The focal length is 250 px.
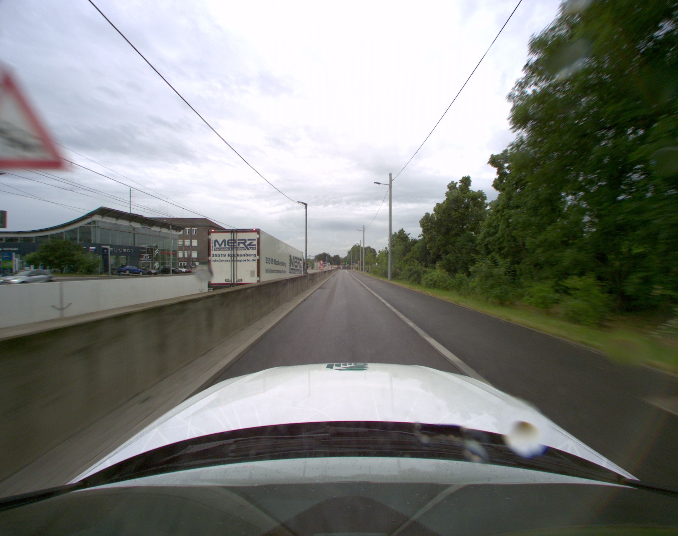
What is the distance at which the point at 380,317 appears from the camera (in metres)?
7.47

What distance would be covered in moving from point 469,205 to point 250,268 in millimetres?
21773

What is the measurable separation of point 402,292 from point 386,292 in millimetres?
896

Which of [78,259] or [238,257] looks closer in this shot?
[238,257]

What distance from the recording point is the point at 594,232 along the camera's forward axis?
9.33m

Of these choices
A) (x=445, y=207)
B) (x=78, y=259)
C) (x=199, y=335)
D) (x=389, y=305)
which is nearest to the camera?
(x=199, y=335)

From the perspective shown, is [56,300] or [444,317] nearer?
[444,317]

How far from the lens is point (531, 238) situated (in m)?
13.2

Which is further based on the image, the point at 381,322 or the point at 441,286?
the point at 441,286

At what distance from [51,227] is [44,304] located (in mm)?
51815

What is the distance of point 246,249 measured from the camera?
11953mm

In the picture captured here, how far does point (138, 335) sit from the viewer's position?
2.81 metres

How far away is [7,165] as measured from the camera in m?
1.84

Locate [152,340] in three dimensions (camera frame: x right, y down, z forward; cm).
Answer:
(-230, 88, 304)

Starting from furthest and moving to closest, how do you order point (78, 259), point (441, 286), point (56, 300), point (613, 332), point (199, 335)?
point (78, 259), point (441, 286), point (56, 300), point (613, 332), point (199, 335)

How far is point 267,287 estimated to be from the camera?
781 cm

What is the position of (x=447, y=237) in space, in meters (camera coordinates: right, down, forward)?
(9.89, -2.73, 24.17)

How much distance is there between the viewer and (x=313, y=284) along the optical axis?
1925cm

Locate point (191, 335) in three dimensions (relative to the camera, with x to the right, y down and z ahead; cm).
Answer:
(-231, 103, 385)

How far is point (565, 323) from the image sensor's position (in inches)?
253

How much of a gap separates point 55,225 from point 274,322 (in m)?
60.1

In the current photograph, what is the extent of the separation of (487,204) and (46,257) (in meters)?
59.9

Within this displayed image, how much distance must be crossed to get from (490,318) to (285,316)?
5723mm
